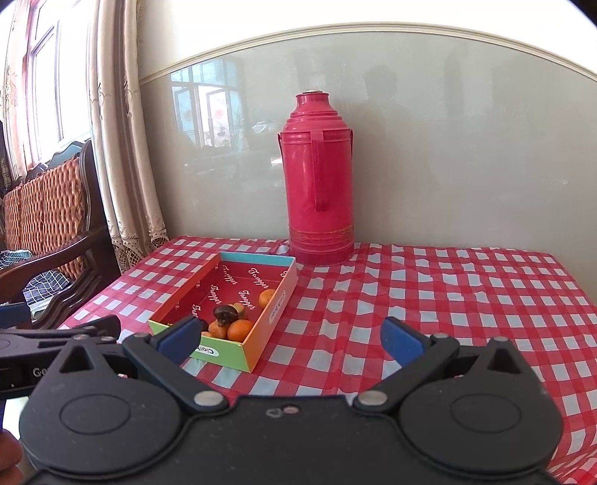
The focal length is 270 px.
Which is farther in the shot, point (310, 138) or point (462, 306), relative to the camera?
point (310, 138)

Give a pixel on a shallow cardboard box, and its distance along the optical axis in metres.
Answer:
(269, 317), 0.394 metres

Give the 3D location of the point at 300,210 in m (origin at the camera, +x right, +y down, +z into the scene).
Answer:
(0.017, -0.087, 0.565)

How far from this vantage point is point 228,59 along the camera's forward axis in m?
0.596

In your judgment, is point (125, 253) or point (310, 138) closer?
point (310, 138)

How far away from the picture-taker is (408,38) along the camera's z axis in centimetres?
45.2

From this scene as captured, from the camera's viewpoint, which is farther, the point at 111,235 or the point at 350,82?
the point at 111,235

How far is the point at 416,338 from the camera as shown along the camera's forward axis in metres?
0.096

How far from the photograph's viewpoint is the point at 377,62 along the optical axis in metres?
0.504

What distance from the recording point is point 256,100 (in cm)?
62.9

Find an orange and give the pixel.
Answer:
(267,299)

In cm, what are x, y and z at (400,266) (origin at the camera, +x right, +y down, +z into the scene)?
(22.8, 2.7, 55.7)

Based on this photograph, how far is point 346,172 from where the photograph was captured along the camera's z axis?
21.00 inches

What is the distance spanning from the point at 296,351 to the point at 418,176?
0.483m

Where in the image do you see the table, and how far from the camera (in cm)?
(466, 299), 42.7 cm

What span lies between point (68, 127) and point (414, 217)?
161.8 centimetres

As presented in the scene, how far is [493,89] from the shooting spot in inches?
17.07

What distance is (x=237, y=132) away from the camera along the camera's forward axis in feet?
2.231

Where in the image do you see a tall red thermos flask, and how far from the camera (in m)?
(321, 175), 0.503 m

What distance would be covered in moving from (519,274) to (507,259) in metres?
0.071

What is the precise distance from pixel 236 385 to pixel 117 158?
727mm

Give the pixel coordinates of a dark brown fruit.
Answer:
(225, 313)
